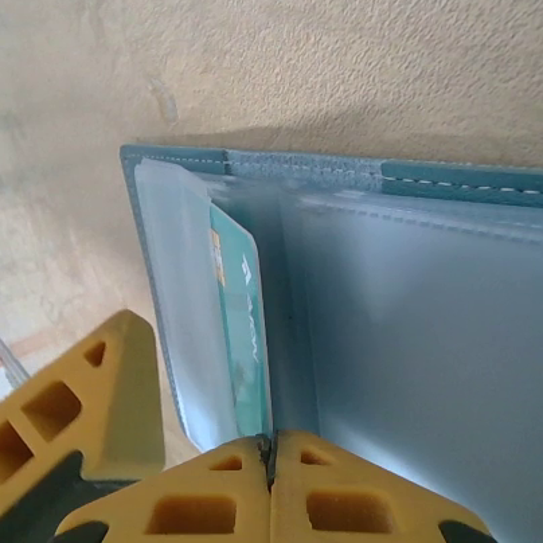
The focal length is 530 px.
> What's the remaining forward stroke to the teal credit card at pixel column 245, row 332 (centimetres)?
2 centimetres
